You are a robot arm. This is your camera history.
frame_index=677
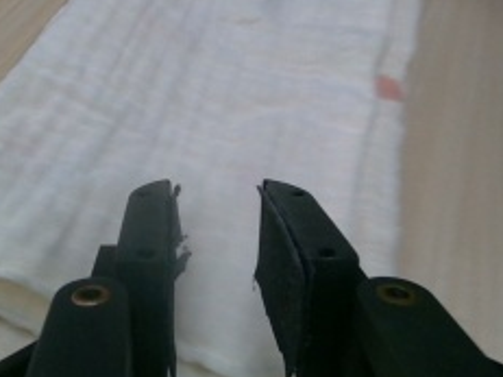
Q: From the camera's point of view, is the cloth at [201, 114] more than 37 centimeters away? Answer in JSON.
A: {"result": false}
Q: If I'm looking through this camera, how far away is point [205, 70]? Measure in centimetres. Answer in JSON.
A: {"result_cm": 18.3}
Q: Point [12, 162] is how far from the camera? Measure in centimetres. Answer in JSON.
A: {"result_cm": 14.0}
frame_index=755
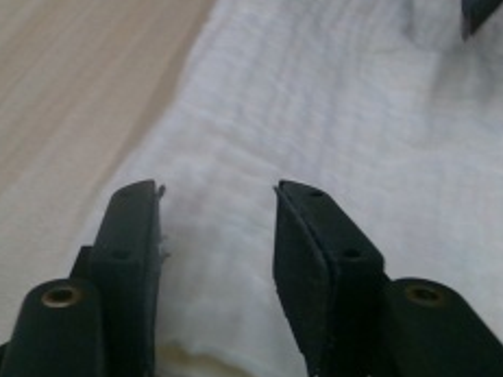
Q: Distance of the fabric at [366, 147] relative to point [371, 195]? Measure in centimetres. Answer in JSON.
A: {"result_cm": 2.0}
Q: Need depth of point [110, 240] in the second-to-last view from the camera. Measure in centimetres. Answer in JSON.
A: {"result_cm": 13.6}
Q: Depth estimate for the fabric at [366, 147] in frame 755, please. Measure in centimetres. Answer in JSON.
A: {"result_cm": 17.2}
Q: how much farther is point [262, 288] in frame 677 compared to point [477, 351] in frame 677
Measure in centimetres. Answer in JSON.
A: {"result_cm": 3.7}
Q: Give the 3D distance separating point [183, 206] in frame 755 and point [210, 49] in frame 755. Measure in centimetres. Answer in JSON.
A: {"result_cm": 6.6}
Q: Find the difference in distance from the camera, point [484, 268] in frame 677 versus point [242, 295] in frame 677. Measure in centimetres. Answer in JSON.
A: {"result_cm": 3.8}
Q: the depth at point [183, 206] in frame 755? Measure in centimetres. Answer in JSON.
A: {"result_cm": 13.6}
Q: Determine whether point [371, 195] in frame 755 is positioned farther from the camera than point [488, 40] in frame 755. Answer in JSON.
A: {"result": false}
